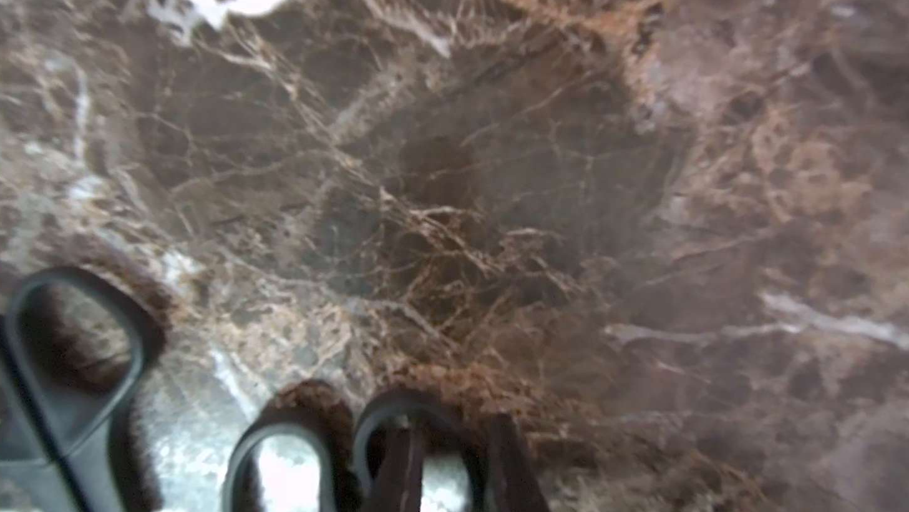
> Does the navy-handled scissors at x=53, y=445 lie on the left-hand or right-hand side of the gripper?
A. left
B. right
A
